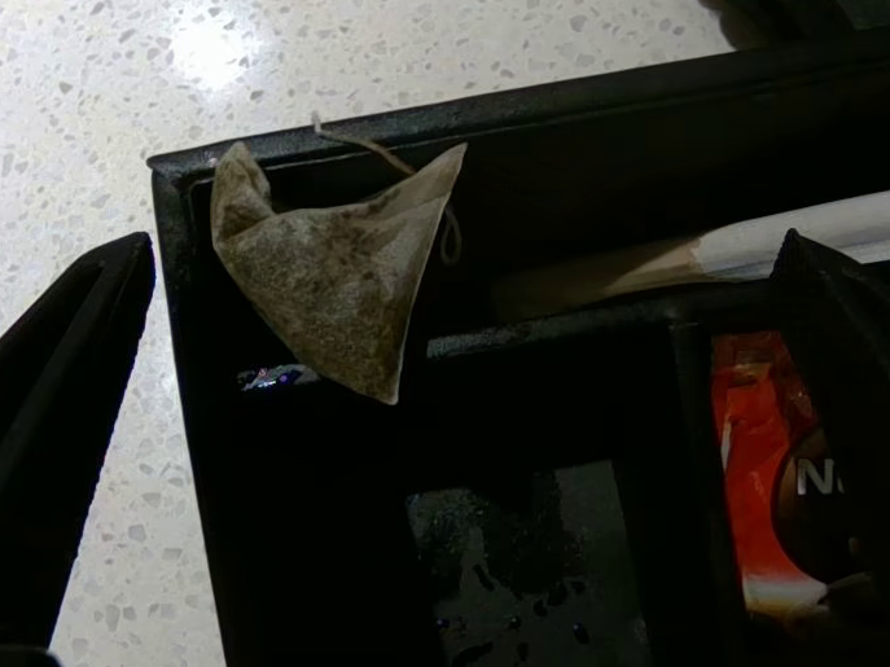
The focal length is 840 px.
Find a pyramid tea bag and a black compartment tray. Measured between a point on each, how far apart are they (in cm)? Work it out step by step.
Pyramid tea bag: at (332, 271), depth ≈ 12.2 cm
Black compartment tray: at (604, 117), depth ≈ 13.4 cm
Offset in the image plane ≈ 4.9 cm
Depth offset = 13.4 - 12.2 = 1.2 cm
Total distance = sqrt(offset in the image plane^2 + depth offset^2) = sqrt(4.9^2 + 1.2^2) = 5.0 cm
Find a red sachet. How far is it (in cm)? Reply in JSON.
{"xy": [759, 434], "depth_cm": 15.3}
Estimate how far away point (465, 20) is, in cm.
24.0
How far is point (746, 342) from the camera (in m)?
0.150
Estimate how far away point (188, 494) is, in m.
0.215
